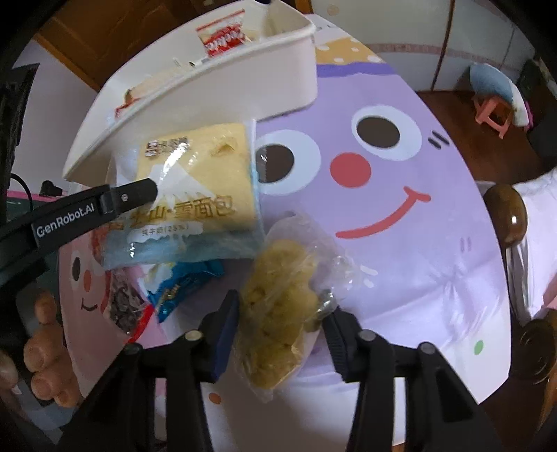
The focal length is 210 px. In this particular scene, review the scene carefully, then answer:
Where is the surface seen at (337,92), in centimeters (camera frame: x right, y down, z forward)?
(6.0, -15.2, 17.6)

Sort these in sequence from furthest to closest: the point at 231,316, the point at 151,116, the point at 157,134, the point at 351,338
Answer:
the point at 157,134 > the point at 151,116 > the point at 231,316 > the point at 351,338

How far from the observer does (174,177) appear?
144 millimetres

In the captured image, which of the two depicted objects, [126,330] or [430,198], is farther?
[126,330]

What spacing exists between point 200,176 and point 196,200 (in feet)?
0.064

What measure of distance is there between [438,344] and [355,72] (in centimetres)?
28.1

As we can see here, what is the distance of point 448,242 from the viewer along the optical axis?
0.125m

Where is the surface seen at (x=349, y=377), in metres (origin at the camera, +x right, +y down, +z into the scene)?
(0.027, 0.052, 0.065)

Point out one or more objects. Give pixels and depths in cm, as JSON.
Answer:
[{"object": "crumbly snack bag", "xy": [279, 313], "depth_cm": 10.1}]

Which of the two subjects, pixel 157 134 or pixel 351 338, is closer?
pixel 351 338

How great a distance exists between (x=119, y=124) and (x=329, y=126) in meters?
0.188

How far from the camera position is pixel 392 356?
0.061m

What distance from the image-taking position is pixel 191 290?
6.08 inches

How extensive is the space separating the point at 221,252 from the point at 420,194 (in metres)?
0.157

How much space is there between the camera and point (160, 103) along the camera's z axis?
125mm

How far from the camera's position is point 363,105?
0.544ft

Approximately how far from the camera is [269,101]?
0.160m

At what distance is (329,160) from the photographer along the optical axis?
0.162 m
